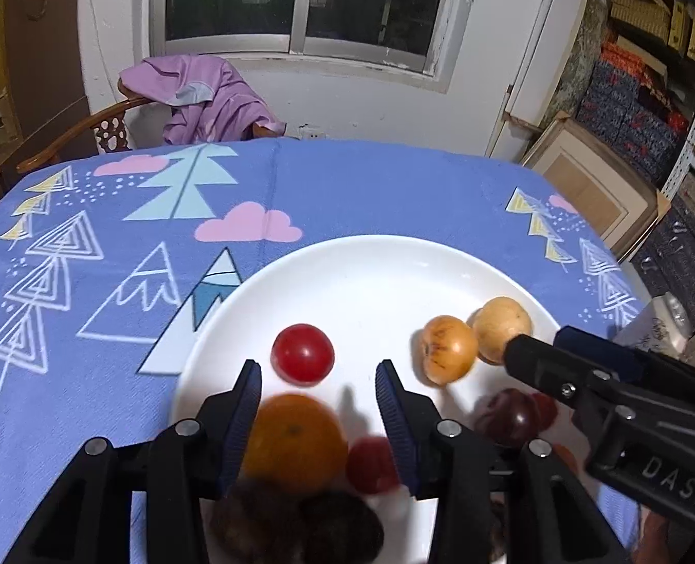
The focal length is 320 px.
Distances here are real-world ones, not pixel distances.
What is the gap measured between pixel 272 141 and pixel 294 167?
0.201ft

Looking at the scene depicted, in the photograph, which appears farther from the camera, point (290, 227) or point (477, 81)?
point (477, 81)

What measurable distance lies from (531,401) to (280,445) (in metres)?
0.131

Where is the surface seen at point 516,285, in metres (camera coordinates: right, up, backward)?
(0.127, -0.002, -0.213)

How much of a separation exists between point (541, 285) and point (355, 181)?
217 mm

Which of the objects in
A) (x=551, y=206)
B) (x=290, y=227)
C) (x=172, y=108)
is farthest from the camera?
(x=172, y=108)

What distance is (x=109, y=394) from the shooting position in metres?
0.139

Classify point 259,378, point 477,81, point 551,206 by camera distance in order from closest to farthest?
point 259,378
point 551,206
point 477,81

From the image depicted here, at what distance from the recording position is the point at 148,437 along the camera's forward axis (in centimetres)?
13.1

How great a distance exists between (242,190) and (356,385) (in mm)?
202

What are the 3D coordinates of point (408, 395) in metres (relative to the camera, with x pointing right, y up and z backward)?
(0.020, -0.036, -0.096)

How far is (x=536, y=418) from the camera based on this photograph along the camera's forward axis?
0.452 ft

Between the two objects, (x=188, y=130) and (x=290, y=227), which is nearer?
(x=290, y=227)

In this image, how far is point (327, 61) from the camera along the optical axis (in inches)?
36.80

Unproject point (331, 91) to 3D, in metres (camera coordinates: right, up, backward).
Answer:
(-0.042, 0.689, -0.997)

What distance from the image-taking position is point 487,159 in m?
0.437

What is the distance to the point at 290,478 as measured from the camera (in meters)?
0.102

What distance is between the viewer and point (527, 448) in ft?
0.218

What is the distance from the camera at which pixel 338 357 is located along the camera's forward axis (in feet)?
0.595

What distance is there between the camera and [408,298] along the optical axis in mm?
214

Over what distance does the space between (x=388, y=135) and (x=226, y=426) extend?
127.5 centimetres

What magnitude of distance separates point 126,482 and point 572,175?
4.621 ft

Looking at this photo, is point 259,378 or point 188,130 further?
point 188,130
